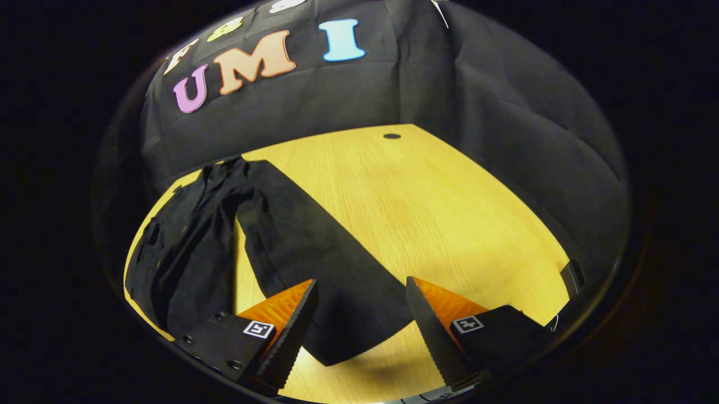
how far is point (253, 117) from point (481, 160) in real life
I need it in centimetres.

About 101.3 centimetres, straight-line.

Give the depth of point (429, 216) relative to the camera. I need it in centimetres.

Maybe 23.5 centimetres.

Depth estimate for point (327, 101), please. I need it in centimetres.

Point (327, 101) sits about 56.7 centimetres away.

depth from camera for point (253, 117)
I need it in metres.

Depth: 0.569 metres.

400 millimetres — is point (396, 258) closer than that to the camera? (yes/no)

yes

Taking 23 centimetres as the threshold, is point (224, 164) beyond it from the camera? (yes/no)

yes

